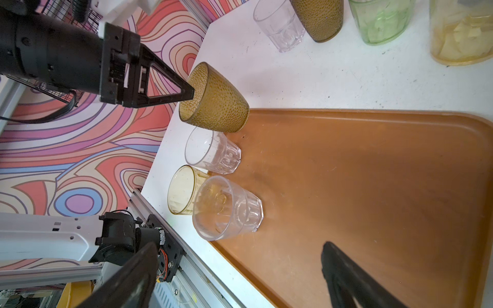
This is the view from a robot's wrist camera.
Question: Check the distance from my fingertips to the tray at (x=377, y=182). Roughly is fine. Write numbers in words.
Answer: twenty-one centimetres

